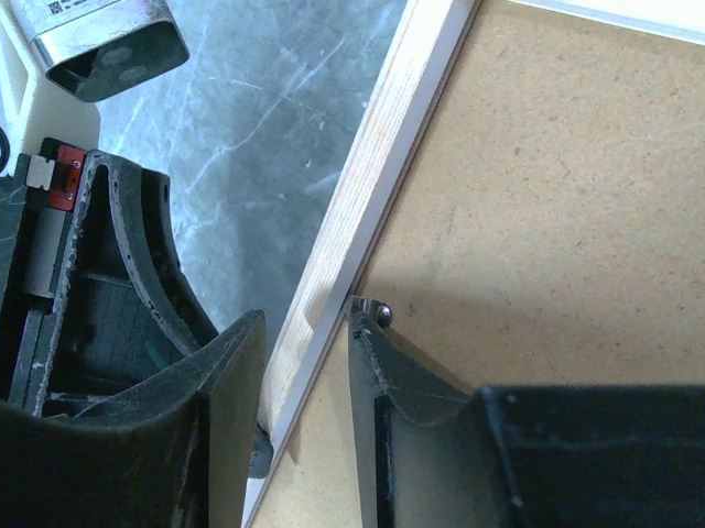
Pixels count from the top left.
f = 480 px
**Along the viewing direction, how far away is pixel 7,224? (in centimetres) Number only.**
13

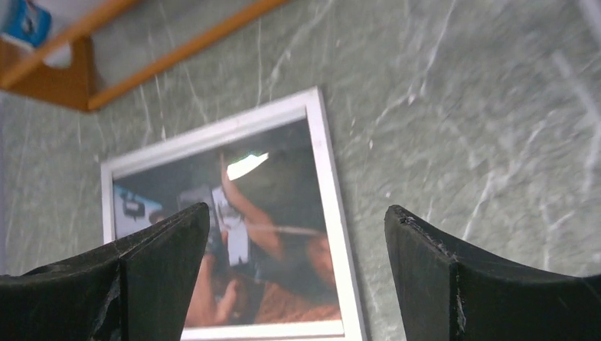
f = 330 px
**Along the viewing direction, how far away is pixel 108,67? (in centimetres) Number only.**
67

